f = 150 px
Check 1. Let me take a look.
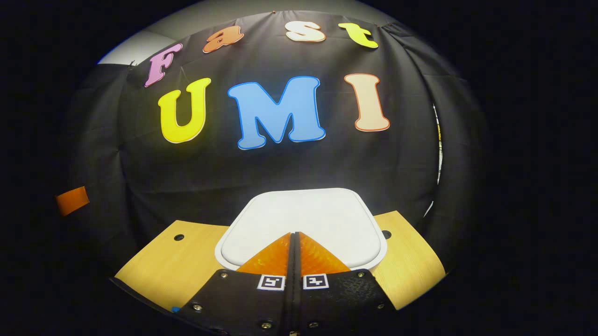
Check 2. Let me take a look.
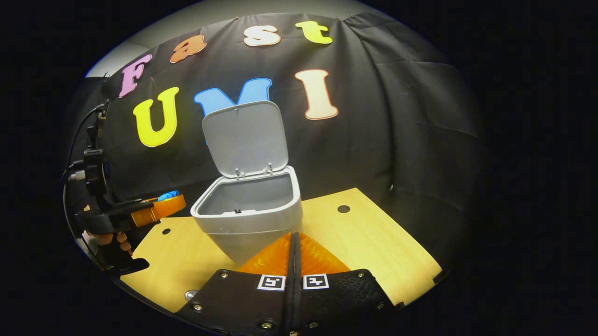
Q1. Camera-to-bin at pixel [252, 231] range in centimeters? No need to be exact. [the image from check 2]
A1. roughly 22 centimeters

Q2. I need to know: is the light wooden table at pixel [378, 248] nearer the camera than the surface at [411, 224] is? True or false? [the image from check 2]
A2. true

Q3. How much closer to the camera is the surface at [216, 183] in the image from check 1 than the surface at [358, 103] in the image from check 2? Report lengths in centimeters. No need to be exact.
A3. 9 centimeters

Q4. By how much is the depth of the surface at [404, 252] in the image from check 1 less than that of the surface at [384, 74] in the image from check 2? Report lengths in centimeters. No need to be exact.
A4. 20 centimeters

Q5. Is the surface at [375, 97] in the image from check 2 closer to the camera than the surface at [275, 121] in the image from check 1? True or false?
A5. false

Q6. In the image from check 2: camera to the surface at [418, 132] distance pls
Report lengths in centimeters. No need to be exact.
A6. roughly 54 centimeters

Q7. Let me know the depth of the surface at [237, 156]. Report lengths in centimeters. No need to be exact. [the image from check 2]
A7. roughly 37 centimeters

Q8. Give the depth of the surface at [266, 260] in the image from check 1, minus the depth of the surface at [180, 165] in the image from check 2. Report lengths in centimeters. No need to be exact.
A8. -47 centimeters

